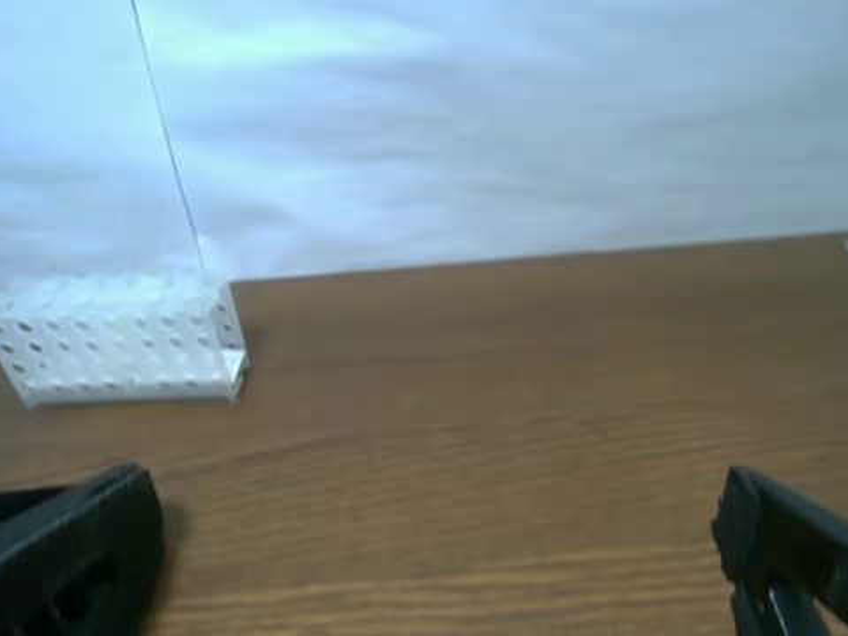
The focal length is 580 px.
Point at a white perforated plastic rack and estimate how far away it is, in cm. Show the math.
Pixel: (129, 336)
Endpoints: (109, 276), (113, 400)
Apparent size = sqrt((113 - 109)**2 + (400 - 276)**2) = 124 px
Real size ~ 10.3 cm
Distance from the camera = focal length * real size / apparent size = 580 * 10.3 / 124 = 48.2 cm
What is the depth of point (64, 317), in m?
0.433
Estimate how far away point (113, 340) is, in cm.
44.7
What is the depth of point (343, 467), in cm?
40.9
